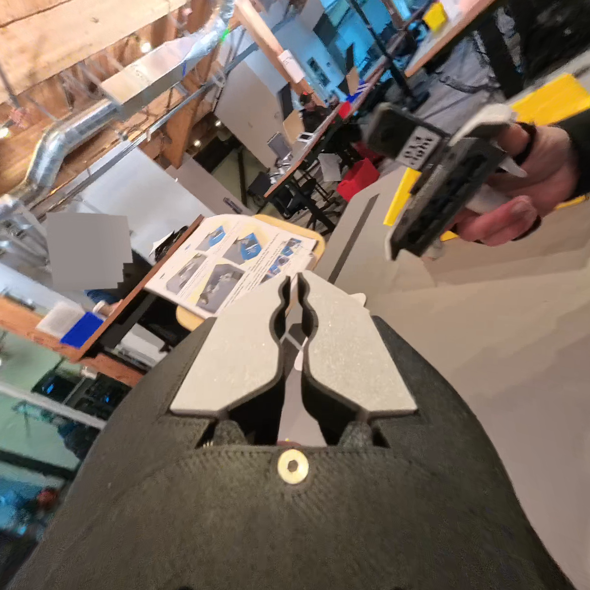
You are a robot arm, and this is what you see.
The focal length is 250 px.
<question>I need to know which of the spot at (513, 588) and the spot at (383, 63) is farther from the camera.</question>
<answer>The spot at (383, 63).</answer>
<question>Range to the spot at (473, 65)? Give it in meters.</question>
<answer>2.9 meters.</answer>
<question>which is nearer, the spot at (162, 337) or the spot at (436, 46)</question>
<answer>The spot at (436, 46).</answer>
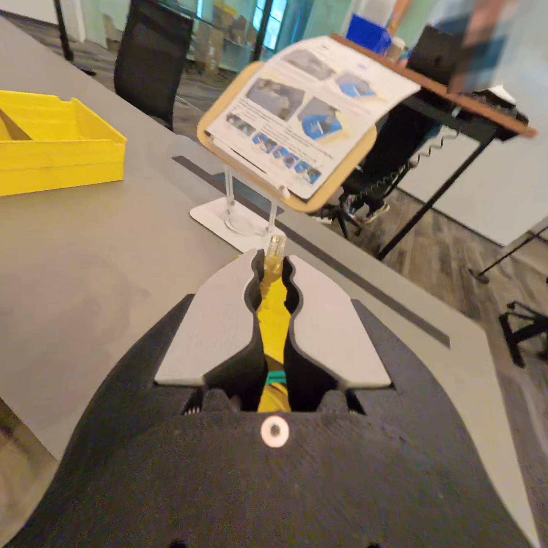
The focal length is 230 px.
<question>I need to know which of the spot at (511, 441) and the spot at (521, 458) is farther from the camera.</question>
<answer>The spot at (521, 458).</answer>
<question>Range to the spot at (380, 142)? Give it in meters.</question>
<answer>1.9 meters.</answer>
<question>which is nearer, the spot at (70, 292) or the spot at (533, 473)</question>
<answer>The spot at (70, 292).</answer>
